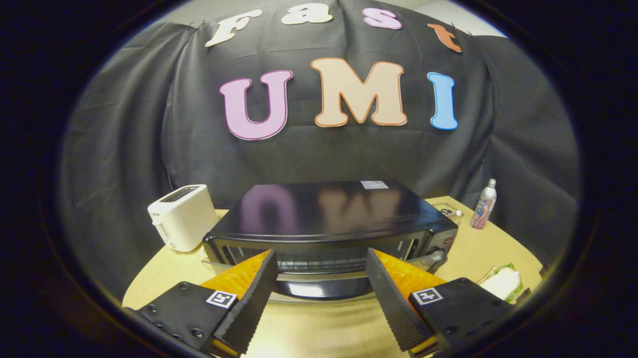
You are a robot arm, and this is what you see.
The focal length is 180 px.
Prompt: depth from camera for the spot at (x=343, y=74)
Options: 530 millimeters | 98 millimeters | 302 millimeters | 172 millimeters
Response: 530 millimeters

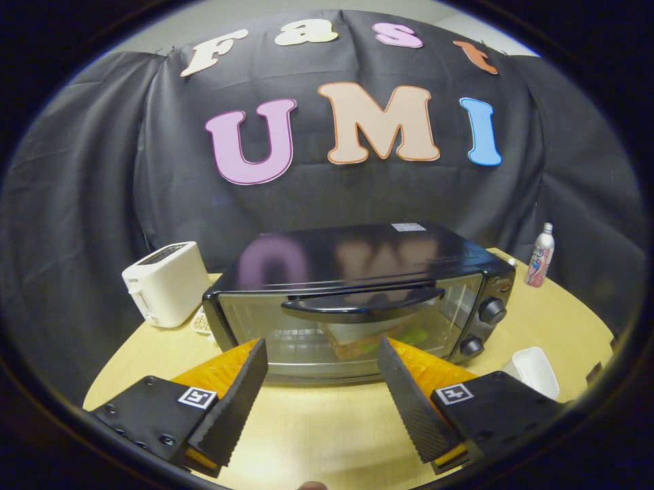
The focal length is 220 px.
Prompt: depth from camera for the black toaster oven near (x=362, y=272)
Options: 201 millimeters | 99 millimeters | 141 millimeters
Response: 201 millimeters

